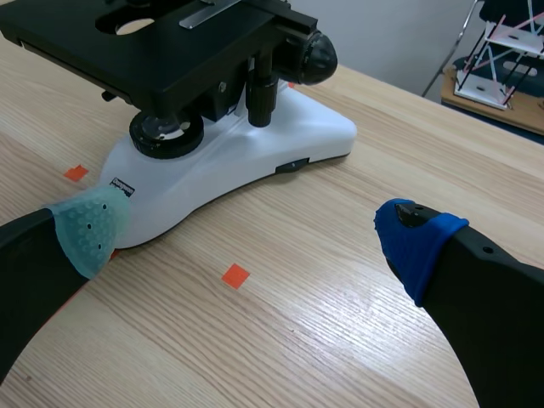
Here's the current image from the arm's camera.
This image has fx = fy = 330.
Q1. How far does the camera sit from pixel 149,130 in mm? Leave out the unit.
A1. 292

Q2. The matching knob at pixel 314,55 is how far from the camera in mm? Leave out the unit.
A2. 301

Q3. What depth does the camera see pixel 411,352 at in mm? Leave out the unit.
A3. 287

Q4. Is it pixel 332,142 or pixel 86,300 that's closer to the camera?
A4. pixel 86,300

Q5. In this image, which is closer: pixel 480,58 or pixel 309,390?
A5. pixel 309,390

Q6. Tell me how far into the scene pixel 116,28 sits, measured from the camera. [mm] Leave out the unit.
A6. 216

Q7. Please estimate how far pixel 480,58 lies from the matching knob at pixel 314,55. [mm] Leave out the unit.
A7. 954

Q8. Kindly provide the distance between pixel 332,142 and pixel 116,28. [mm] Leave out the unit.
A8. 244

